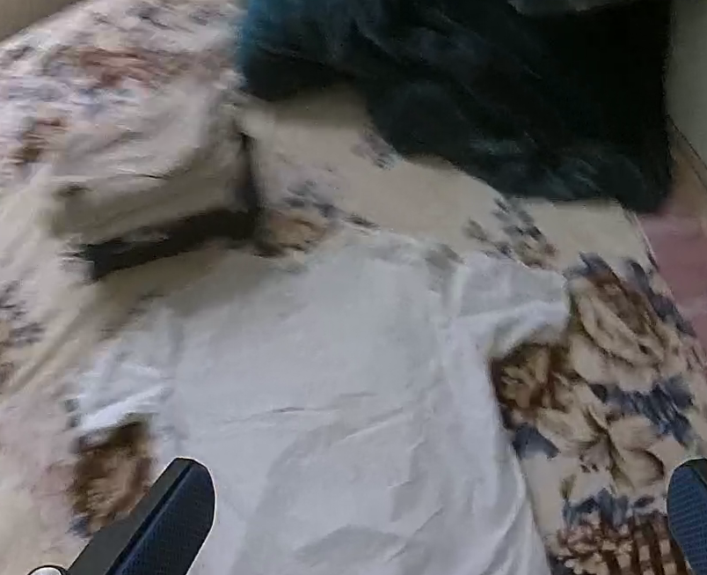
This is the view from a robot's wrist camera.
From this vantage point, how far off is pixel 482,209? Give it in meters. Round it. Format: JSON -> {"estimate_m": 0.66}
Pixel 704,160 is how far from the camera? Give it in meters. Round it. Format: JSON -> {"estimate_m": 0.68}
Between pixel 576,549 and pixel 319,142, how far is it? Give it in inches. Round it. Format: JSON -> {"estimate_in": 24}
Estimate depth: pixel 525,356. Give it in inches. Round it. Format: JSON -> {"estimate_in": 22}
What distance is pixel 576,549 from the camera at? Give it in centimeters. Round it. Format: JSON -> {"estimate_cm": 43}
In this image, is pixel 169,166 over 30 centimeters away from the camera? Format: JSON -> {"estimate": true}
